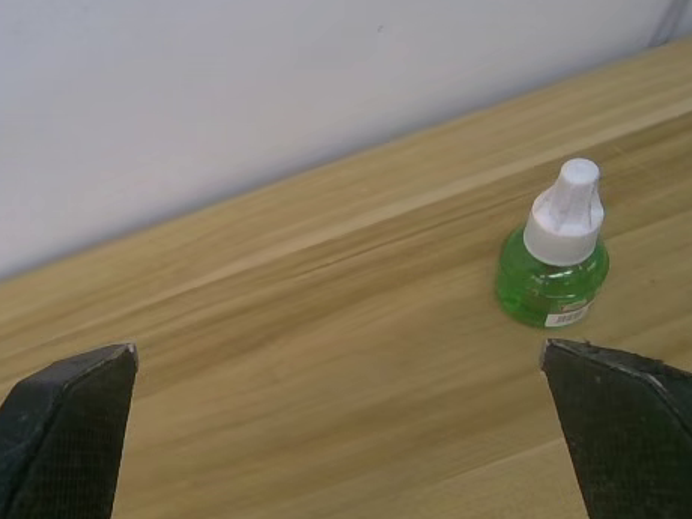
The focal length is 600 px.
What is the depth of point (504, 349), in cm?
26.6
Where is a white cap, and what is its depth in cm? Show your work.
Pixel: (554, 250)
Edges: (550, 265), (586, 159)
Size in the image = √((586 − 550)² + (265 − 159)²) = 112 px
Actual size ≈ 4.5 cm
Depth = focal length × actual size ÷ size in the image = 600 × 4.5 ÷ 112 = 24.1 cm
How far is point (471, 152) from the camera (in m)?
0.335
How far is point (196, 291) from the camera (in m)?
0.327
